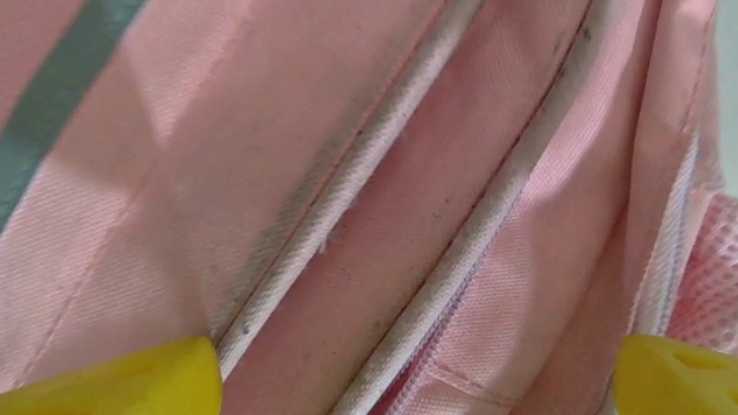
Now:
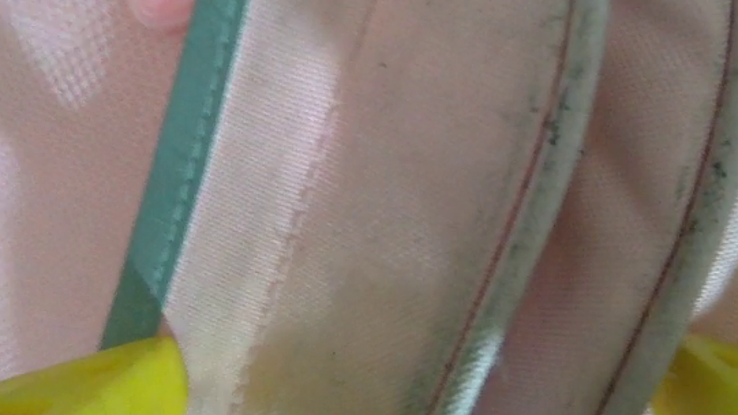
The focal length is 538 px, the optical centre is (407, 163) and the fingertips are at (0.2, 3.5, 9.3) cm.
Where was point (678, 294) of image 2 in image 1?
[545, 120]
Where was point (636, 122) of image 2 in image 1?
out of view
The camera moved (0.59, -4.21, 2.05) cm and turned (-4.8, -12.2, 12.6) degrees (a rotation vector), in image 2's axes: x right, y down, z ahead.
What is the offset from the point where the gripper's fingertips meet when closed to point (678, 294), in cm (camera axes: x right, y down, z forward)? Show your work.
In image 1: (545, 120)
Lens distortion: small
Without the rotation = (545, 120) rotated by (4.8, 12.2, -12.6) degrees = (658, 24)
Disparity in y = 24 - 294 = -270 px
Pixels from centre = 24 - 163 = -139 px
Depth = (focal length * move down - pixels from centre * move ahead) / disparity = (538 * (-4.21) - (-139) * 2.05) / (-270) = (-2264.98 - (-284.95)) / (-270) = -1980.03 / (-270) = 7.3 cm
Right of the camera = (x - centre x) * depth / focal length = (678 - 407) * 7.3 / 538 = 3.7 cm
Down from the camera = (y - centre y) * depth / focal length = (294 - 163) * 7.3 / 538 = 1.8 cm
Offset = (right, down, depth) - fingertips = (3.7, 1.8, 7.3) - (0.2, 3.5, 9.3) = (3.5, -1.7, -2.0) cm
Between the fingers? no
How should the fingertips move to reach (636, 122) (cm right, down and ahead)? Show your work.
In image 1: out of view, so can't triangulate
Depth by eye: about 7.9 cm
Right of the camera = (x - centre x) * depth / focal length = (636 - 407) * 7.9 / 538 = 3.4 cm
Down from the camera = (y - centre y) * depth / focal length = (122 - 163) * 7.9 / 538 = -0.6 cm
Offset = (right, down, depth) - fingertips = (3.4, -0.6, 7.9) - (0.2, 3.5, 9.3) = (3.2, -4.1, -1.4) cm
Between the fingers? no
